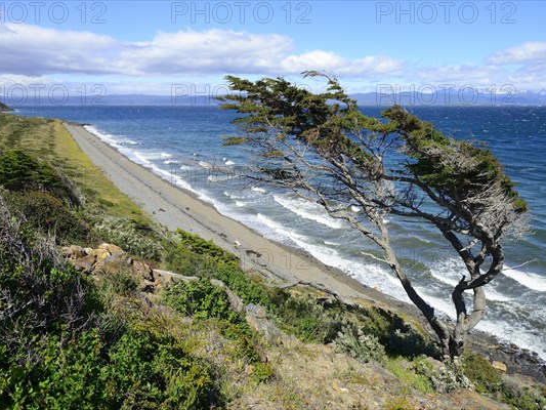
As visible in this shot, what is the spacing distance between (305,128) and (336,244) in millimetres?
15934

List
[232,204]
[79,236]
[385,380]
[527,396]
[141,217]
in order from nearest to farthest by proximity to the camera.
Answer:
[385,380] → [527,396] → [79,236] → [141,217] → [232,204]

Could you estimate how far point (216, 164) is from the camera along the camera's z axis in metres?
13.0

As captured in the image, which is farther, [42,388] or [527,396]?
[527,396]

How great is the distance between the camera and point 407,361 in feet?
36.0

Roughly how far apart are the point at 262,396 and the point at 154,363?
1872mm

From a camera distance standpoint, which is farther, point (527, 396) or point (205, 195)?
point (205, 195)

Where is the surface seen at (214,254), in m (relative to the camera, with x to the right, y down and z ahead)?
(-2.60, 2.21, 18.80)

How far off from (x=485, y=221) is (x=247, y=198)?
29873 mm

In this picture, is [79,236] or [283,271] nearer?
[79,236]

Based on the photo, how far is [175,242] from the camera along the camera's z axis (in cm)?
2006

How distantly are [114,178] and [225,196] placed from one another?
35.7ft

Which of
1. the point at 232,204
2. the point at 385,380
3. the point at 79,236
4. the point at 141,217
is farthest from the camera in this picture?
the point at 232,204

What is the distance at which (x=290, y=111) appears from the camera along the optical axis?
38.7ft

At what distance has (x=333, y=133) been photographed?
35.1 ft

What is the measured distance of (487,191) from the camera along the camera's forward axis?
28.4 feet

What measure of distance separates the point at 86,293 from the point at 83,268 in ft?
7.64

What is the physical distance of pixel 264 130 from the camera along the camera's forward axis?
36.8 feet

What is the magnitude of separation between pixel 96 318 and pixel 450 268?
2097 centimetres

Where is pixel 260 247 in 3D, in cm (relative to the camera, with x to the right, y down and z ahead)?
(-76, 262, 2601)

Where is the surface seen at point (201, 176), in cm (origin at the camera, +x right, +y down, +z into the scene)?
(-816, -321, 4794)

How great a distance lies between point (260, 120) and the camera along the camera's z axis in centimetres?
1105

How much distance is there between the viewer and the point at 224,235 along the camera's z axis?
89.8 ft
